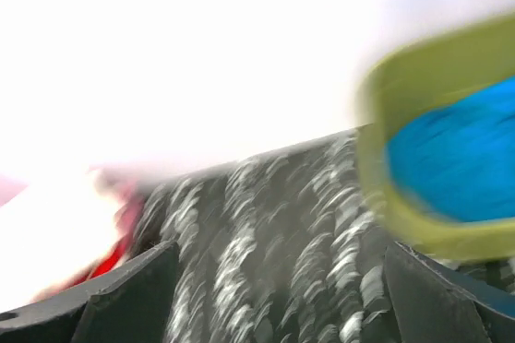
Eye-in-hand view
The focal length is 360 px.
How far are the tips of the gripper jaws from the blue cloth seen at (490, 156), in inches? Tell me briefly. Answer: About 18 inches straight-line.
